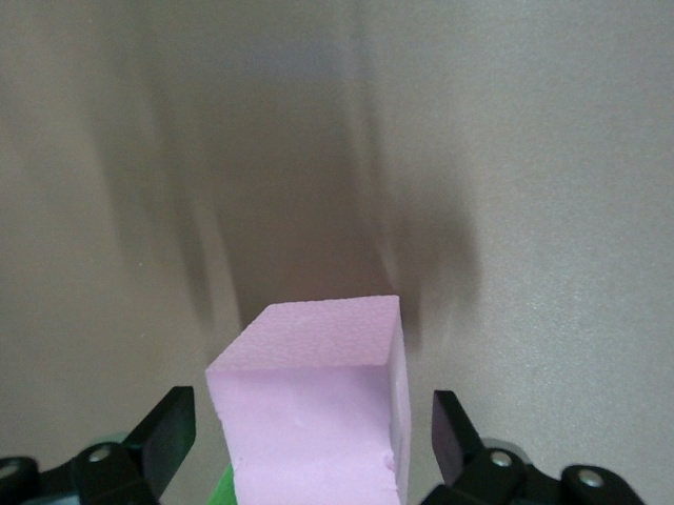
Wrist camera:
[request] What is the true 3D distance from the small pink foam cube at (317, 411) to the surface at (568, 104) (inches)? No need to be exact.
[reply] 5
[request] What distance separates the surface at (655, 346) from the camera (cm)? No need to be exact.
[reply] 16
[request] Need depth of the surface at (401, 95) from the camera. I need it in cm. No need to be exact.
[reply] 15
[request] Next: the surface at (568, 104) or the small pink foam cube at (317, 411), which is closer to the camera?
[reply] small pink foam cube at (317, 411)
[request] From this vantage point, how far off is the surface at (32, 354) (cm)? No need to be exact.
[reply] 22
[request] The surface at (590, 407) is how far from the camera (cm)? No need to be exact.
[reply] 17
